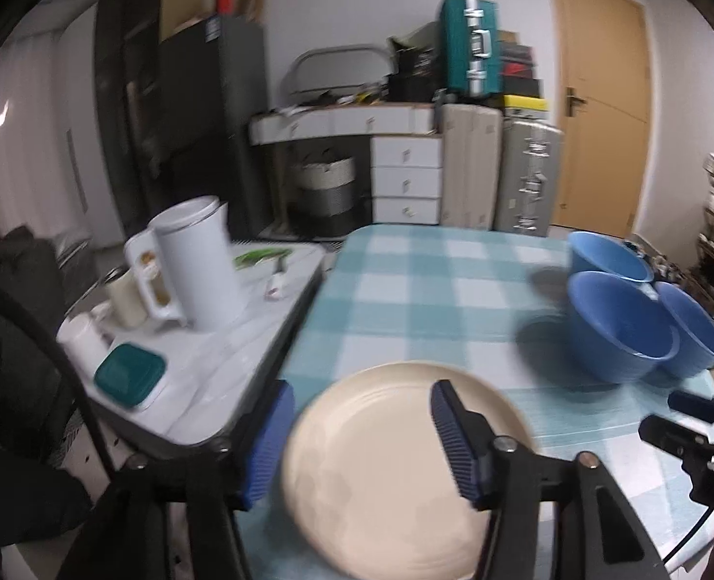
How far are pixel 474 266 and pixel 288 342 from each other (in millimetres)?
371

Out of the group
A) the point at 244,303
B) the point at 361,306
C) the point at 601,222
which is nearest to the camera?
the point at 361,306

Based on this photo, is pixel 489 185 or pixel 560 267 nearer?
pixel 560 267

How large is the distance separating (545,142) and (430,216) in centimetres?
76.4

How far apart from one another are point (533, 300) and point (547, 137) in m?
1.282

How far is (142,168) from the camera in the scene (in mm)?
1557

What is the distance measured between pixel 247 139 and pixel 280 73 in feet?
1.877

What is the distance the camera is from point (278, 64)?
1.521m

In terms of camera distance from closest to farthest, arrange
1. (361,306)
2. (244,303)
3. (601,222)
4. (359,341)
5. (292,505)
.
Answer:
(292,505), (359,341), (361,306), (244,303), (601,222)

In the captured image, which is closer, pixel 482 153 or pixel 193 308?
pixel 193 308

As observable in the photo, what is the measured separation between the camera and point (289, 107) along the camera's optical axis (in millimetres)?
1331

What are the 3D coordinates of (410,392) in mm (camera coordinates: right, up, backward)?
(48, -93, -259)

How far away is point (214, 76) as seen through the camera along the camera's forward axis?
117.3 cm

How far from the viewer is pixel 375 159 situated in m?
1.418

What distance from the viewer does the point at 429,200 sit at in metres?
1.493

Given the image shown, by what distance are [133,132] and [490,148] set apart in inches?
86.98

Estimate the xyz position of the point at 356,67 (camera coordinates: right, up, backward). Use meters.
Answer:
(-0.012, 1.374, -1.470)

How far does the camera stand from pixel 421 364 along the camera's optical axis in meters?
0.259

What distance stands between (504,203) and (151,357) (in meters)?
1.601

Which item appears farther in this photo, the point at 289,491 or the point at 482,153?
the point at 482,153

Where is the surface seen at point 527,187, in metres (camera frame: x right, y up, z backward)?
(0.875, 0.545, -1.311)

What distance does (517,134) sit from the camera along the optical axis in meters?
1.180

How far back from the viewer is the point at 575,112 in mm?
1363
